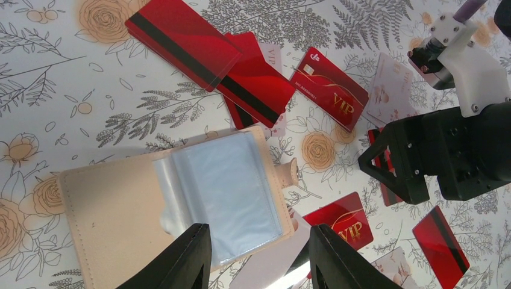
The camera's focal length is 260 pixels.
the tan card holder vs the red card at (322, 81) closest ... the tan card holder
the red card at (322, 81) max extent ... 3.4 inches
